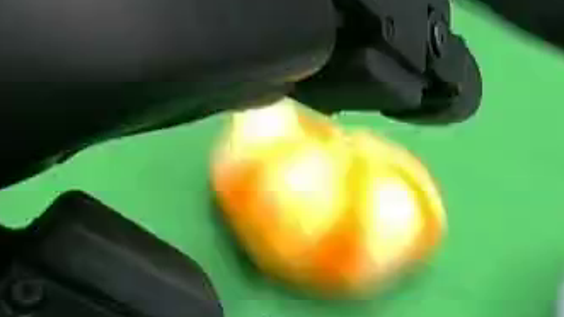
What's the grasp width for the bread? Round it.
11 cm
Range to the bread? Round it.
27 cm
